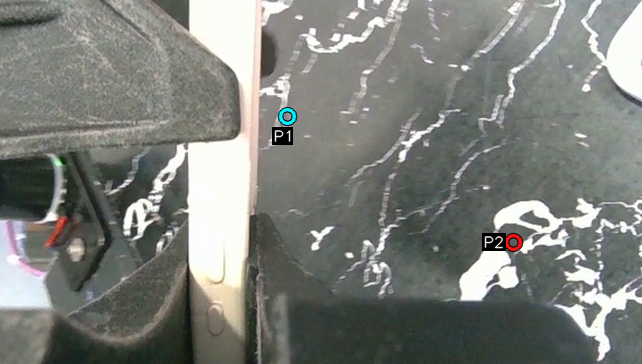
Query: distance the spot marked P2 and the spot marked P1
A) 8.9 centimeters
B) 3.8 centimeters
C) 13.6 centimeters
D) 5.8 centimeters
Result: C
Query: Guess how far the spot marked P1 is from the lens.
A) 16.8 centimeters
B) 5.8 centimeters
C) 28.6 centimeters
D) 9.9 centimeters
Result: C
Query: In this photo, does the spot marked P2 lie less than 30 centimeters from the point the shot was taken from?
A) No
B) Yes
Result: B
